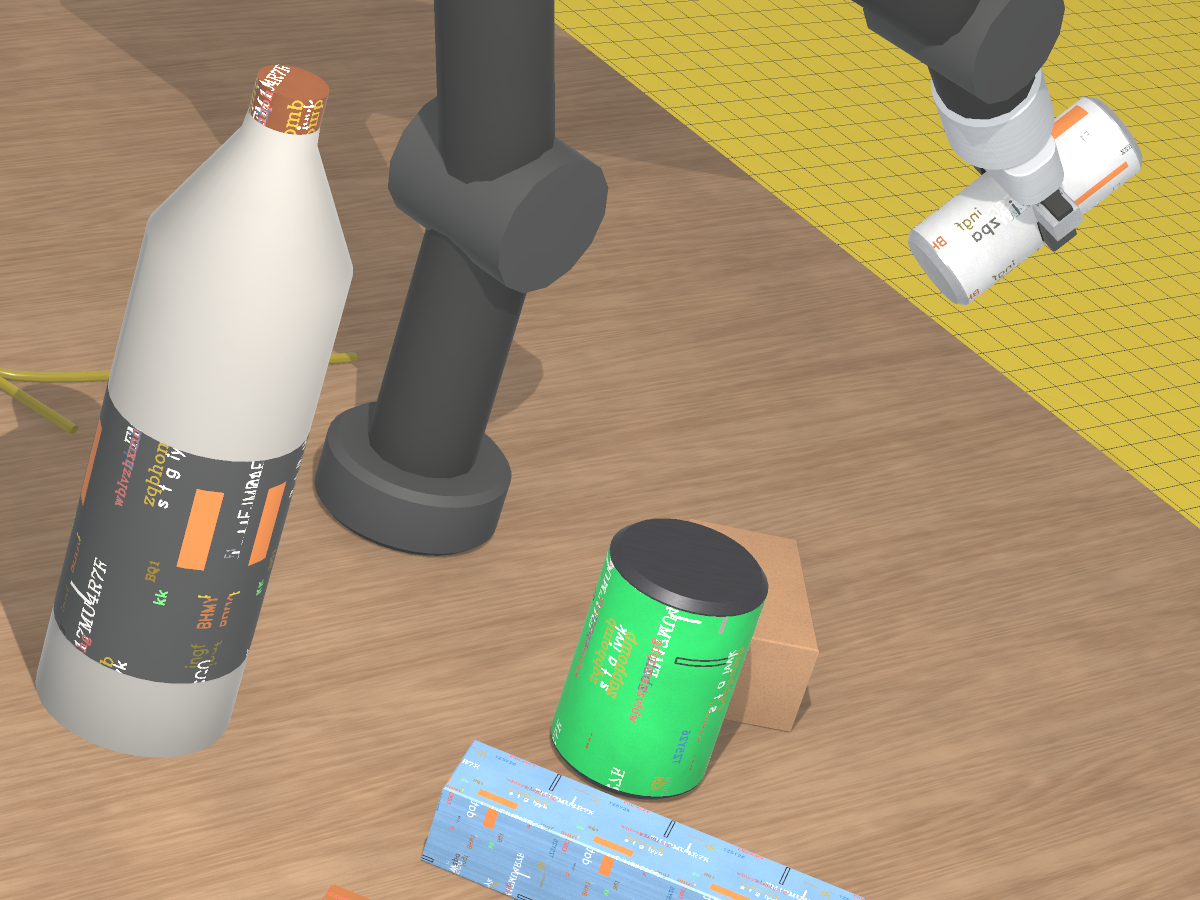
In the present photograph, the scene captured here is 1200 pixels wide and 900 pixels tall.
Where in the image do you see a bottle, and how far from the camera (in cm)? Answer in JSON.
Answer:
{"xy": [201, 436], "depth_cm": 165.9}

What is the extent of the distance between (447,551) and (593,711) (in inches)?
6.88

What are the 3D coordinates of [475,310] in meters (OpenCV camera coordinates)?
(-0.059, -0.066, 1.893)

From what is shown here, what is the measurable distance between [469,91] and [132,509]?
268 millimetres

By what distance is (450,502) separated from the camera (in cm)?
192.9

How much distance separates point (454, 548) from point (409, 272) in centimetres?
28.7

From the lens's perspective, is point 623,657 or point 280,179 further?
point 623,657

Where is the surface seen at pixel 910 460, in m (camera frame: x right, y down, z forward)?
(0.168, 0.006, 2.163)

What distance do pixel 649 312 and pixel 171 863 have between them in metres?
0.636

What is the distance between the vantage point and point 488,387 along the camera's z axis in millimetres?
1926

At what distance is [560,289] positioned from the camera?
2.222 metres

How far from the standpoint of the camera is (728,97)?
4.094m

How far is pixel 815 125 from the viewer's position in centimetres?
409.3

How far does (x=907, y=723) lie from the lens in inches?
76.13

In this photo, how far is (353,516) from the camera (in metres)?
1.937

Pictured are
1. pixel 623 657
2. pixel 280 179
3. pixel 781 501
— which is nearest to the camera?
pixel 280 179

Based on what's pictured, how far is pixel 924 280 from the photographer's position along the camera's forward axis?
385.2cm

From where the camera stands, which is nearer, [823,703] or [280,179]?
[280,179]
